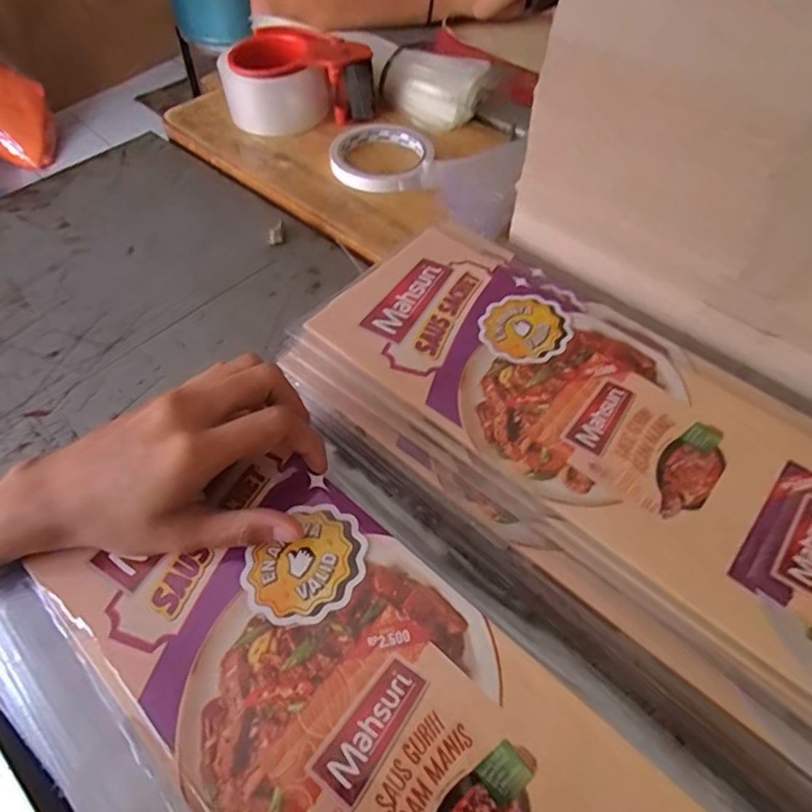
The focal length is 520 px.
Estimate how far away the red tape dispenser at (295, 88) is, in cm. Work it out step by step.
Opposite edges: (220, 81), (372, 81)
Real size ≈ 15.1 cm
Apparent size = 372 − 220 = 152 px
Distance = focal length × real size ÷ apparent size = 520 × 15.1 ÷ 152 = 51.7 cm
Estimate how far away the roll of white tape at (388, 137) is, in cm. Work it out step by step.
Opposite edges: (328, 157), (434, 157)
Real size ≈ 9.8 cm
Apparent size = 434 − 328 = 106 px
Distance = focal length × real size ÷ apparent size = 520 × 9.8 ÷ 106 = 48.1 cm
